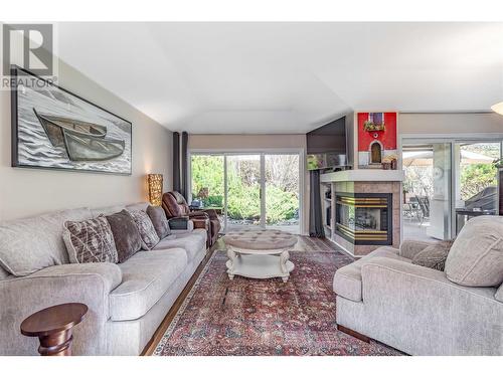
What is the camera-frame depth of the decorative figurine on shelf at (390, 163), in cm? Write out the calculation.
Edge pixels: (381, 162), (397, 162)
Physical span across the line of sight ~ 25.5 cm
Span in pixels = 397 - 381 = 16 px
Focal length ~ 260 px
Depth = focal length * physical span / span in pixels = 260 * 25.5 / 16 = 414.4 cm
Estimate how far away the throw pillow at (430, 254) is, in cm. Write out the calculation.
Edge pixels: (412, 259), (444, 268)
Physical span across the line of sight ~ 24.0 cm
Span in pixels = sqrt((444 - 412)**2 + (268 - 259)**2) = 33 px
Depth = focal length * physical span / span in pixels = 260 * 24.0 / 33 = 189.1 cm
